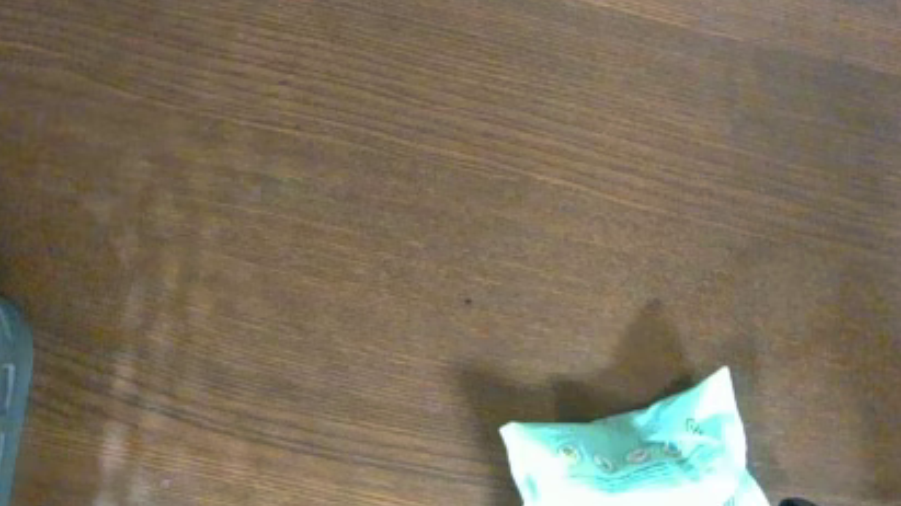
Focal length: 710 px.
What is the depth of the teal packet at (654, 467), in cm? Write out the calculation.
Real span ~ 11.4 cm
Edges: (525, 505), (744, 441)
Span in the image = sqrt((744 - 525)**2 + (505 - 441)**2) = 228 px
Depth = focal length * real span / span in the image = 710 * 11.4 / 228 = 35.5 cm
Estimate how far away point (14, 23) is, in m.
0.375
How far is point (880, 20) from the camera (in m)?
0.402
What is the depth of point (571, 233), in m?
0.385
